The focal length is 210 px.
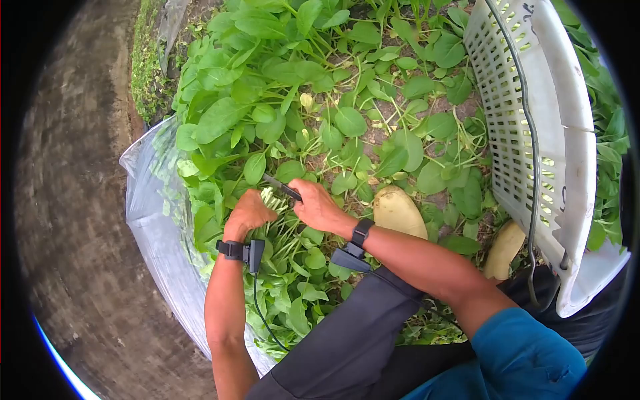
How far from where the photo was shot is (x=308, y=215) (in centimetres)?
38.9

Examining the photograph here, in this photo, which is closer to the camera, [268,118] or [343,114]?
[268,118]

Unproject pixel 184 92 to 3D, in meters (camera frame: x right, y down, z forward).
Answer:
(-0.337, -0.262, 0.359)

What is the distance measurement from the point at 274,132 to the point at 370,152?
0.206m

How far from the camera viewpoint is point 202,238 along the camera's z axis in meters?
0.411

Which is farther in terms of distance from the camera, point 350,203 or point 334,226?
point 350,203

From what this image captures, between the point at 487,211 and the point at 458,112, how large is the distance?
0.705ft

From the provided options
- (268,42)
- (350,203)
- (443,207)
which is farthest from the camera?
(350,203)

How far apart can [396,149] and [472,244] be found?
0.802ft

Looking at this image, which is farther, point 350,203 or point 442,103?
point 350,203

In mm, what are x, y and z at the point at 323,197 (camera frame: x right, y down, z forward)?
(-1, -5, 394)

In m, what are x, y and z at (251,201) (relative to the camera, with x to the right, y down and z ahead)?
(-0.150, 0.003, 0.404)

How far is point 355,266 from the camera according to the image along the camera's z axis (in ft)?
1.092

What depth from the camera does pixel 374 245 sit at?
1.086 ft

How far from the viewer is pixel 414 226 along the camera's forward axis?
0.379m

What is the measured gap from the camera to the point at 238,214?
38.0 centimetres

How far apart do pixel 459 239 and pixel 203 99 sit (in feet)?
2.066

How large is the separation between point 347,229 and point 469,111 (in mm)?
331

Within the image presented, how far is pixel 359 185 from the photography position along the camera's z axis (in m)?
0.447

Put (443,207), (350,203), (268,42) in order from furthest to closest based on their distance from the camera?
1. (350,203)
2. (443,207)
3. (268,42)

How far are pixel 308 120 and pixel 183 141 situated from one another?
30.2cm

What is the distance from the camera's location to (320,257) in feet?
1.479

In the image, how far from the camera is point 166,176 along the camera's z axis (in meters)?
0.832
